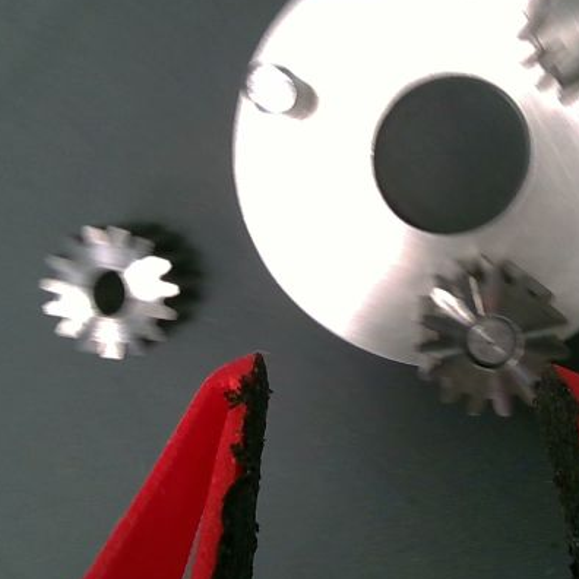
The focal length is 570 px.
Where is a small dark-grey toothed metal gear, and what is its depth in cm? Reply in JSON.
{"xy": [492, 318], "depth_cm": 14.7}
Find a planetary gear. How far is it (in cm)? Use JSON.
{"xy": [111, 331], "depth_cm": 17.8}
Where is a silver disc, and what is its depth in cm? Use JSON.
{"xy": [426, 3], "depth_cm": 16.6}
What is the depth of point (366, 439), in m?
0.189
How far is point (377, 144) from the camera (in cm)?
17.6
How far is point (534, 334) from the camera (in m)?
0.149
